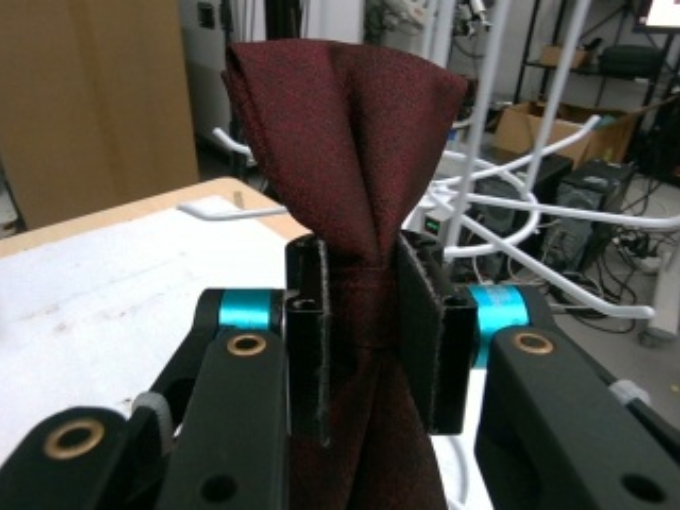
What distance separates the spot at 251,96 from the dark red fabric bow located at 345,117? Roughly is fine. Answer in a sentence.
That's roughly 2 cm.
